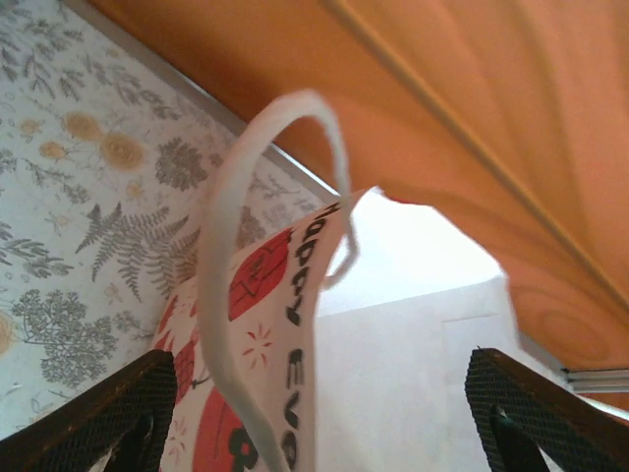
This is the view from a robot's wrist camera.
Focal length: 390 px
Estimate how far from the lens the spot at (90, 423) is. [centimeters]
6.2 centimeters
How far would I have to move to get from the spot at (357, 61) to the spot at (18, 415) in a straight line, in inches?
17.0 inches
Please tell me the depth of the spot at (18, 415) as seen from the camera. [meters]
0.270 meters
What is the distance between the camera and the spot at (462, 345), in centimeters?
23.7 centimeters
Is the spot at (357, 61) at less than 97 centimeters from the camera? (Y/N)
Y
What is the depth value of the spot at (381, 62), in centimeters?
40.8 centimeters
